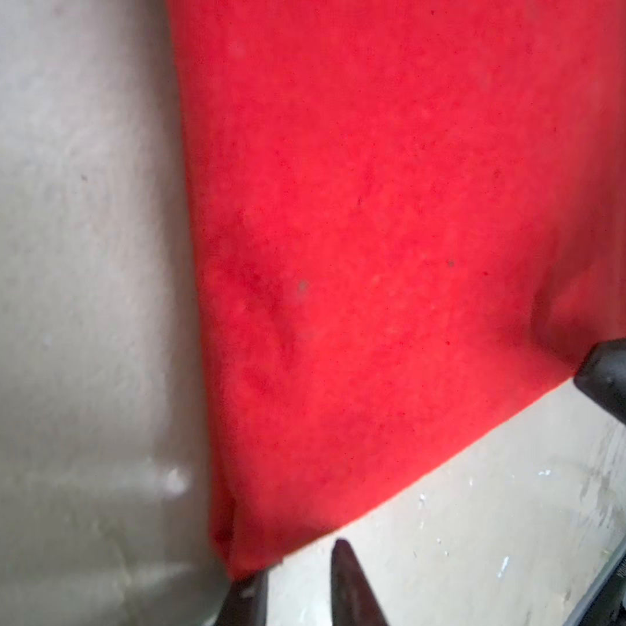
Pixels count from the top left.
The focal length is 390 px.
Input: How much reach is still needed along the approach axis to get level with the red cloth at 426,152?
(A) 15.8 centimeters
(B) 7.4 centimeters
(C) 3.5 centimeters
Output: C
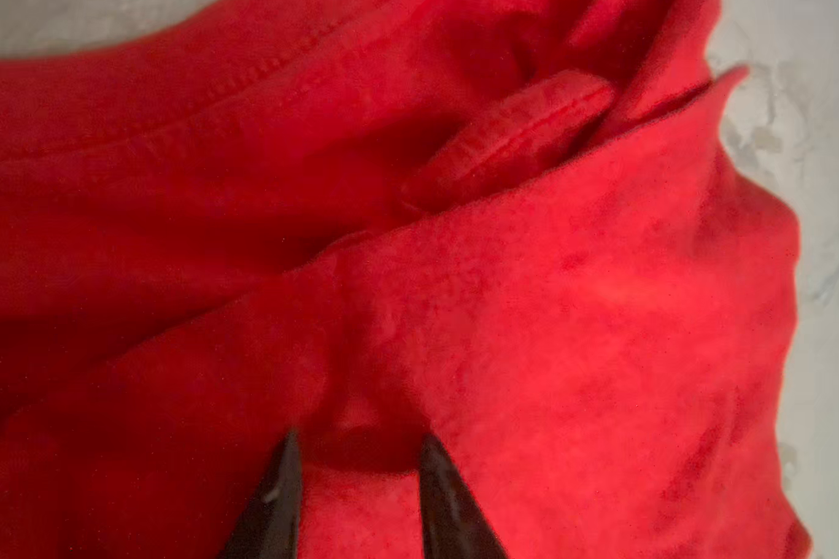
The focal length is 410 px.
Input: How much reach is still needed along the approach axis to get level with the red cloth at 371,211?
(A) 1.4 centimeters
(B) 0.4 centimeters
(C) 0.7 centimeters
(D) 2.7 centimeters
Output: D
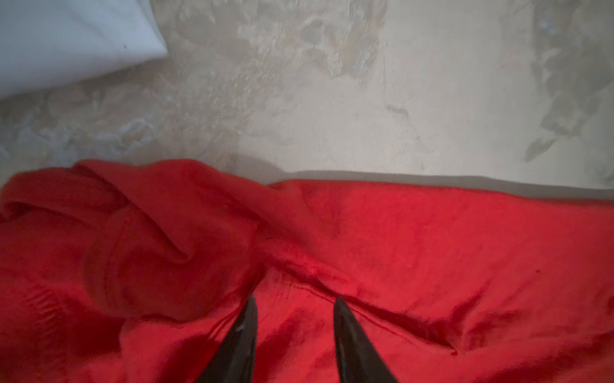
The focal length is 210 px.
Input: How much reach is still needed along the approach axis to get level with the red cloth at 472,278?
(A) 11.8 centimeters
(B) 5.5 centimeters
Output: B
